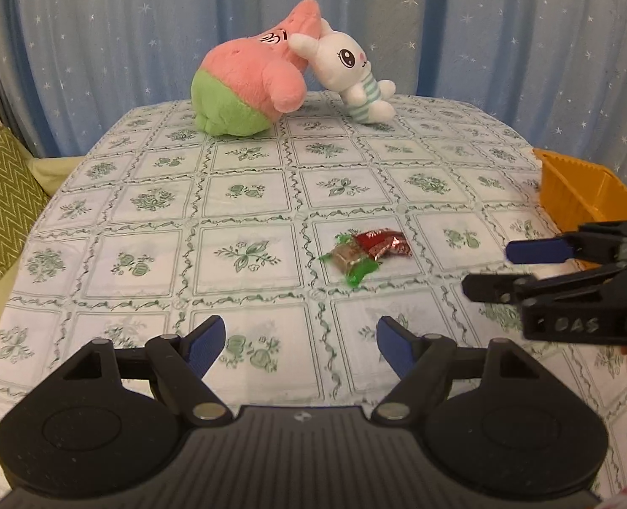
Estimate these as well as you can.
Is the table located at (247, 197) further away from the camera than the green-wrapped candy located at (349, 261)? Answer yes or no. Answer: yes
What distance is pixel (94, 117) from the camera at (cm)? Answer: approximately 76.1 cm
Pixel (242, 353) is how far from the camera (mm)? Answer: approximately 192 mm
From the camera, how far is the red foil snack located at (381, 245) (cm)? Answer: approximately 25.2 cm
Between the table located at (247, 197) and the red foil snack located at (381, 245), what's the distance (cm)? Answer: approximately 13.8 cm
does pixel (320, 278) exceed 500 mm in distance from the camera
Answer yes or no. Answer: no
